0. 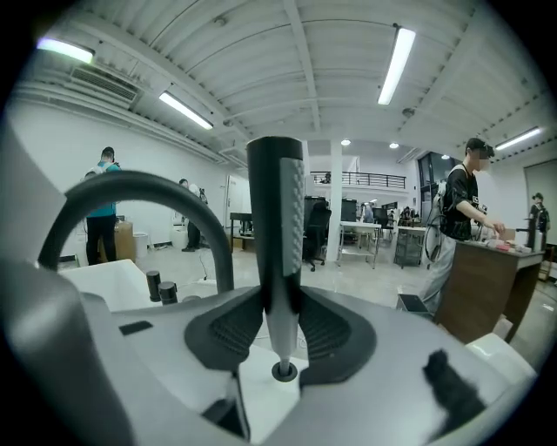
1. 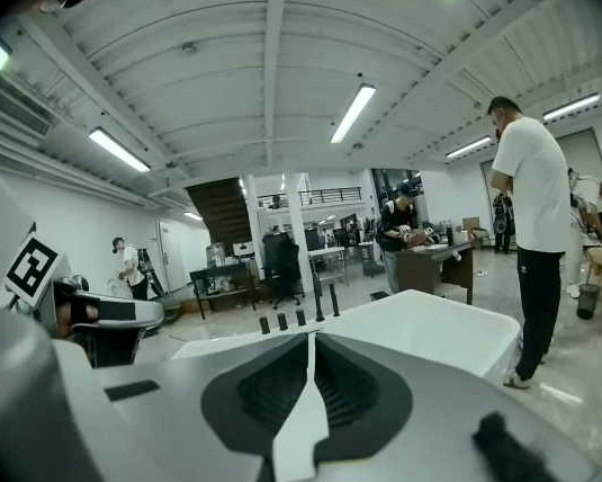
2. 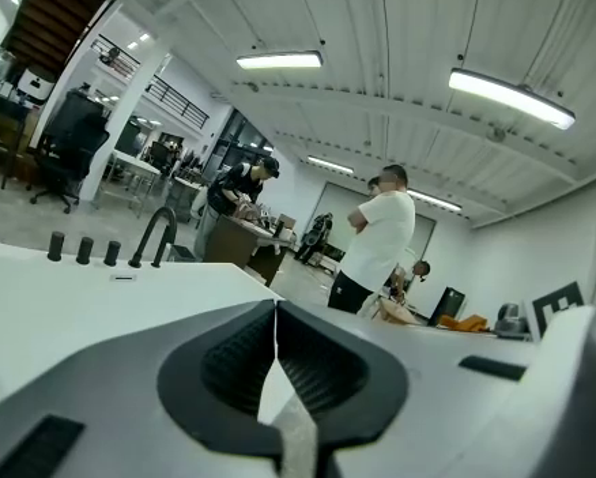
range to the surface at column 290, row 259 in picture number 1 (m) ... 3.26
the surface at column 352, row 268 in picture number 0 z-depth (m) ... 2.11
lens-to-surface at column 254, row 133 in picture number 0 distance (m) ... 3.05
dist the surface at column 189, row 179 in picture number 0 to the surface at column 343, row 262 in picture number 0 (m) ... 4.50
